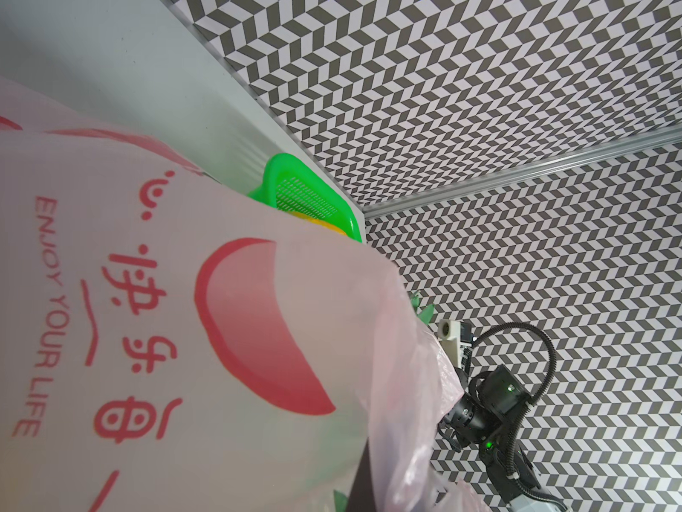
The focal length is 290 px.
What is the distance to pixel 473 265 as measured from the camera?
0.783 metres

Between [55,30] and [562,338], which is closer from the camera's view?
[55,30]

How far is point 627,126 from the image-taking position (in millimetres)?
620

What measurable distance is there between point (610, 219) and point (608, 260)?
10.0cm

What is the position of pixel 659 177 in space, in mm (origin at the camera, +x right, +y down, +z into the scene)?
(785, -187, 631)

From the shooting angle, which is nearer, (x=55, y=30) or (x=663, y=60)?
(x=55, y=30)

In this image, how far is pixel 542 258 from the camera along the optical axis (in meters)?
0.709

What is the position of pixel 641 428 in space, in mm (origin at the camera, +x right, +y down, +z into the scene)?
(680, 363, 542)

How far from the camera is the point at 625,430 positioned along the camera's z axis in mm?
553

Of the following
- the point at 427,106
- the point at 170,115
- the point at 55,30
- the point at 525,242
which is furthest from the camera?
the point at 525,242

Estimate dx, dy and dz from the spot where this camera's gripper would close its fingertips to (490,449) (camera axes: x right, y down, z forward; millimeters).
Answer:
(224, 227, 318)

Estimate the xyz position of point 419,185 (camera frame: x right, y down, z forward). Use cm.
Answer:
(23.6, -18.9, 83.1)

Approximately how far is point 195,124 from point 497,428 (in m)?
0.584

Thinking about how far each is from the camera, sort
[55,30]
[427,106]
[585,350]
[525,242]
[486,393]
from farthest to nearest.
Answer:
[525,242] > [585,350] > [427,106] > [486,393] > [55,30]

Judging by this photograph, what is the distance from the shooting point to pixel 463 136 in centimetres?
64.7

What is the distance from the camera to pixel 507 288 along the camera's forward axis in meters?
0.732

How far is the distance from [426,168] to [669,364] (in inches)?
27.84

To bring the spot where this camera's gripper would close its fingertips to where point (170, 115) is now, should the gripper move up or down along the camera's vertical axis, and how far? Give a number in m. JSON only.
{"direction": "up", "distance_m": 0.207}

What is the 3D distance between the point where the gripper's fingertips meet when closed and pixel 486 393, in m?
0.408

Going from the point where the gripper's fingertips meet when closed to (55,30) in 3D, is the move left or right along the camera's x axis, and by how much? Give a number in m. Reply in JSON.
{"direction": "left", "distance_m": 0.245}

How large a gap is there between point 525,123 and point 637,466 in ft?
2.500

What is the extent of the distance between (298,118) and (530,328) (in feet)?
1.986

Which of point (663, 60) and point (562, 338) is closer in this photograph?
point (663, 60)

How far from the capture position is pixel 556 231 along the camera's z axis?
2.322 ft

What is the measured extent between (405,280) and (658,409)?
654 mm

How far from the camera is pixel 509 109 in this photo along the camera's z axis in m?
0.578

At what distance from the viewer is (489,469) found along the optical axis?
0.407 metres
